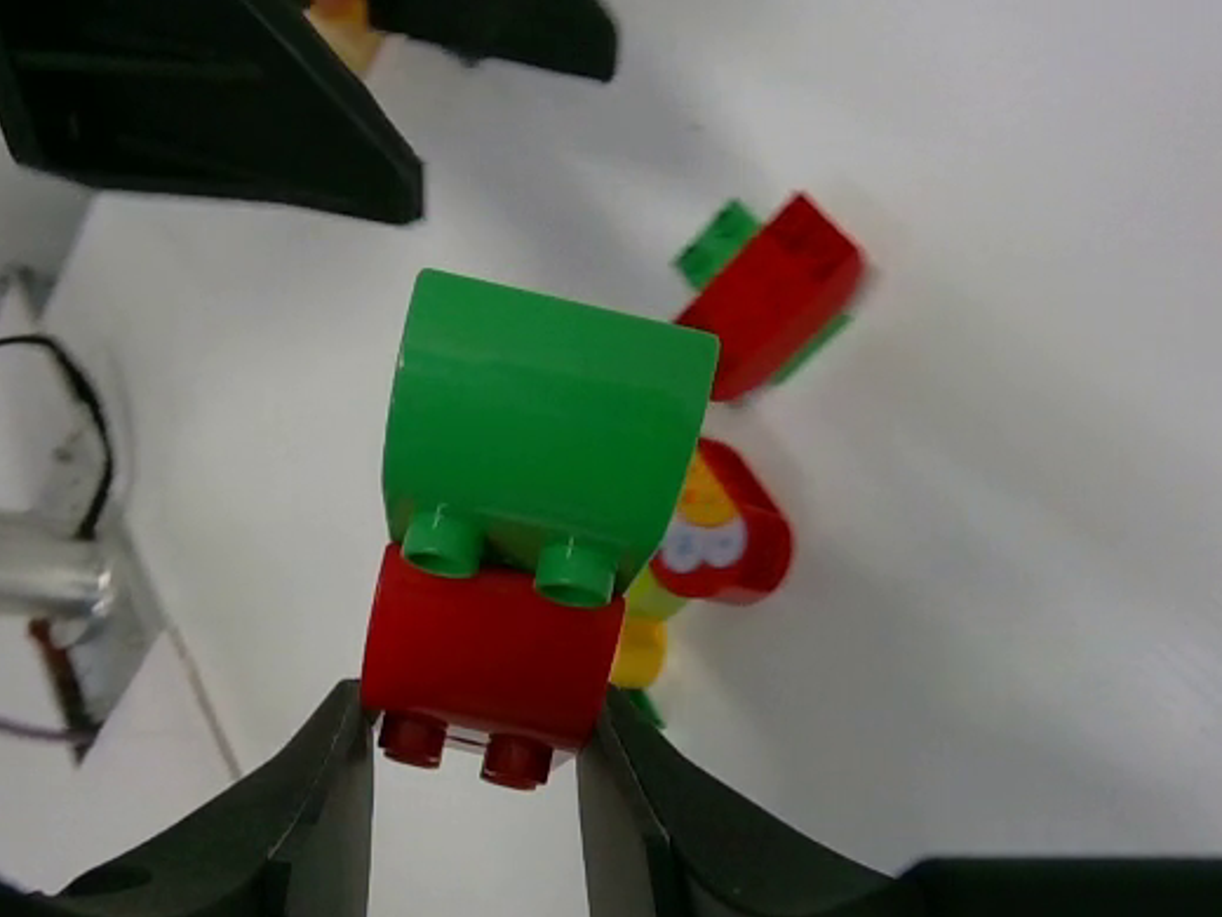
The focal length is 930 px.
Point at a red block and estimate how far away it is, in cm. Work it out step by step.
Pixel: (795, 276)
Endpoints: (728, 266), (804, 343)
Apparent size = sqrt((804 - 728)**2 + (343 - 266)**2) = 108 px
Real size ~ 3.5 cm
Distance from the camera = focal length * real size / apparent size = 930 * 3.5 / 108 = 30.1 cm
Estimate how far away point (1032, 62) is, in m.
0.272
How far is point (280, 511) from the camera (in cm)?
48.9
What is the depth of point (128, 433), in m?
0.611
